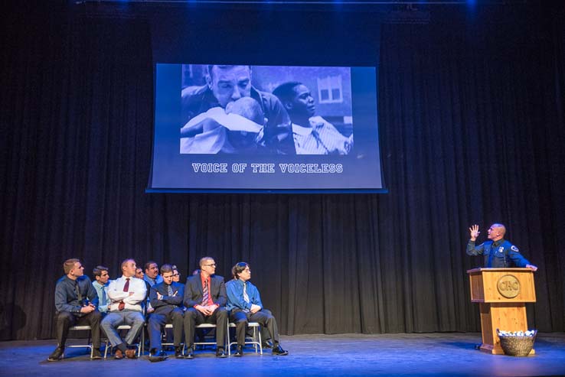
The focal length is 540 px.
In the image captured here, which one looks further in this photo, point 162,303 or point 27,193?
point 27,193

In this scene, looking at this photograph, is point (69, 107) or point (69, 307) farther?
point (69, 107)

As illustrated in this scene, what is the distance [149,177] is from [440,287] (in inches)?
186

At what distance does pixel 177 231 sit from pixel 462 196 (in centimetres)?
455

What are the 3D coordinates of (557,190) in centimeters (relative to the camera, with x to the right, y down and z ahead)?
(442, 4, 859)

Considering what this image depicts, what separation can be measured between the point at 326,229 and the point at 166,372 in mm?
4124

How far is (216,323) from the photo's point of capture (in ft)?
19.5

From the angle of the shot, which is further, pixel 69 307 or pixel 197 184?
pixel 197 184

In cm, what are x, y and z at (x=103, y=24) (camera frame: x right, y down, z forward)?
(-290, -265, 867)

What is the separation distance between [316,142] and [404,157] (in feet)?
5.43

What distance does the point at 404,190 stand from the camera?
338 inches

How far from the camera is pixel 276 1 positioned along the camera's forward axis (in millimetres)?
8375

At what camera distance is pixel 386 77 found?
8883mm

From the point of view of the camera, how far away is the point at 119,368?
4.97 meters

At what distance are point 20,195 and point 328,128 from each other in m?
4.74

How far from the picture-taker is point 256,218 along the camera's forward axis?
8375 millimetres

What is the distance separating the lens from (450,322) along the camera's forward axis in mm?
8250

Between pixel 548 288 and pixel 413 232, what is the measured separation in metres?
2.37

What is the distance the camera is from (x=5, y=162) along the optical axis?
321 inches

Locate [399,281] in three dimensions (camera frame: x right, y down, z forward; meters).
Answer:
(1.82, 1.44, 8.34)

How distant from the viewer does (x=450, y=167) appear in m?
8.70
